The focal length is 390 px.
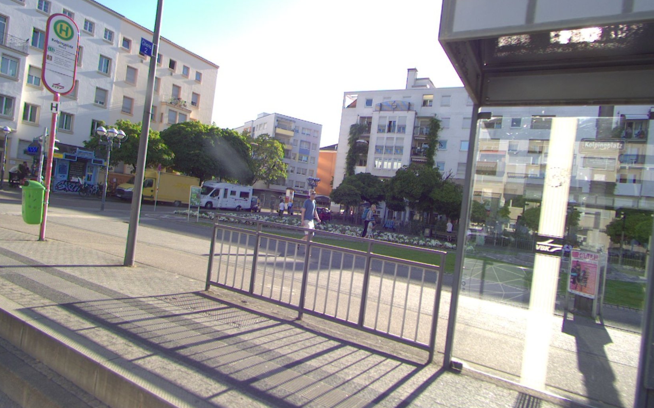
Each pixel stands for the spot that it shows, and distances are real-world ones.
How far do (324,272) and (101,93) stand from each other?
4049cm

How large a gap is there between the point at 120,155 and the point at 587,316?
1286 inches

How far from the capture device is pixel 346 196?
120ft

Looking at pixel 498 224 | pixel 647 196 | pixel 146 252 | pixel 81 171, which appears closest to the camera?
pixel 146 252

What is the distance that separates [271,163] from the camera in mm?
69843

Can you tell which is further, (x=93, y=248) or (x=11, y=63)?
(x=11, y=63)

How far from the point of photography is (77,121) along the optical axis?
37.7m

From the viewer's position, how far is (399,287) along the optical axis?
27.2 feet

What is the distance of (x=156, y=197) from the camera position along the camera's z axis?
31.3 meters

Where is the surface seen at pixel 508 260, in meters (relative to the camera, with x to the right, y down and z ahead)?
(7.63, 2.32, 16.75)

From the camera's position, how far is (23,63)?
1285 inches

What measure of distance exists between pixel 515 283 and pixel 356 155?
4714cm

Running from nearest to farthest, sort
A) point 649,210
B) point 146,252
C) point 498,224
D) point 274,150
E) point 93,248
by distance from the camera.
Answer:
point 93,248
point 146,252
point 649,210
point 498,224
point 274,150

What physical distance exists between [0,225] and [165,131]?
33.1 m

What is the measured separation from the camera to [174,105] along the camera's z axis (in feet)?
156

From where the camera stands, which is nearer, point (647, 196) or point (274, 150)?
point (647, 196)

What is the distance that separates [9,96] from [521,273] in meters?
39.3

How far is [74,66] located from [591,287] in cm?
1077

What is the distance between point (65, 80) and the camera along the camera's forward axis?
7011 mm

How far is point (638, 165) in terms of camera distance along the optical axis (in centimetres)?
4184

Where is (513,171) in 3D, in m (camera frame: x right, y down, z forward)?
(22.40, -3.70, 47.82)

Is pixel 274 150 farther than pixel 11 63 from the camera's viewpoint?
Yes

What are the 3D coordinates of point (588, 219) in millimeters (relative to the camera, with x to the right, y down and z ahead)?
(5353, 307, 8202)
